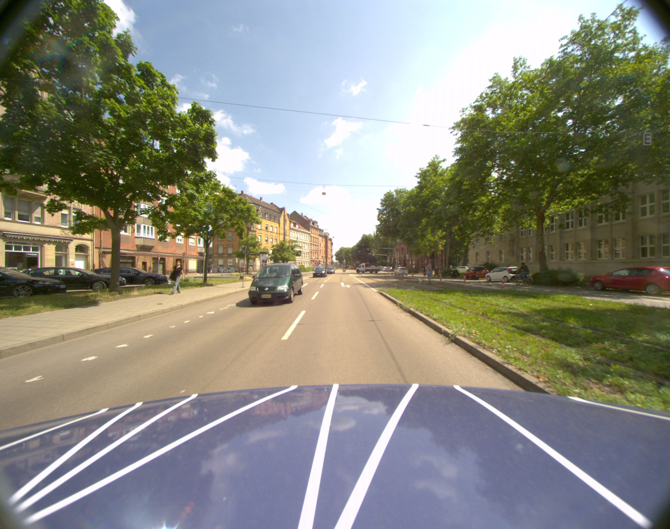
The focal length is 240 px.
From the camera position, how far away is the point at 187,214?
1307cm

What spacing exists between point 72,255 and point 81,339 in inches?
1041

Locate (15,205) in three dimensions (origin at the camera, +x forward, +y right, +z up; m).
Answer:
(19.30, -26.30, 5.02)

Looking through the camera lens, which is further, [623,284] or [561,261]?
[561,261]

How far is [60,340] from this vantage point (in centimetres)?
535

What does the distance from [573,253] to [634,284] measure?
19818 millimetres

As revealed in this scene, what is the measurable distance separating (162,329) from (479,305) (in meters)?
10.7

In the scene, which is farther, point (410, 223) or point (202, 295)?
point (410, 223)

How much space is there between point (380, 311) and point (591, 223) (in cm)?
2976

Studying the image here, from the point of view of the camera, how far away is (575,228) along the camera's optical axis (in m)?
25.9

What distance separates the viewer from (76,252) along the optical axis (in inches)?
921

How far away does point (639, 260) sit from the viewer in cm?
2013

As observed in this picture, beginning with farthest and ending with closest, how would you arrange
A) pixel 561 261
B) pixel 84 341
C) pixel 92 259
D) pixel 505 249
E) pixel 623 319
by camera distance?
pixel 505 249
pixel 561 261
pixel 92 259
pixel 623 319
pixel 84 341

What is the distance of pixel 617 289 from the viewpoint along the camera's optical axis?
13159 mm

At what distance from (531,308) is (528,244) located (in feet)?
105

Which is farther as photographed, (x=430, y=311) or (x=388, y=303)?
(x=388, y=303)

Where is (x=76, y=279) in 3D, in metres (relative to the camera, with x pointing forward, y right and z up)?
(12.73, -14.07, -0.68)

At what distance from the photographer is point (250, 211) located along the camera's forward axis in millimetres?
16314

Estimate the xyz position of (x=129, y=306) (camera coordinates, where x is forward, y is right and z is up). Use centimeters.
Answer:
(905, -798, -153)

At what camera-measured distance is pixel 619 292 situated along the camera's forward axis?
45.8 feet

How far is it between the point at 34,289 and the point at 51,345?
8674mm

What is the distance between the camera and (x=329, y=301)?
433 inches

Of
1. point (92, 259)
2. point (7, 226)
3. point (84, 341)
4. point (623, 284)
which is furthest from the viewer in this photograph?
point (92, 259)
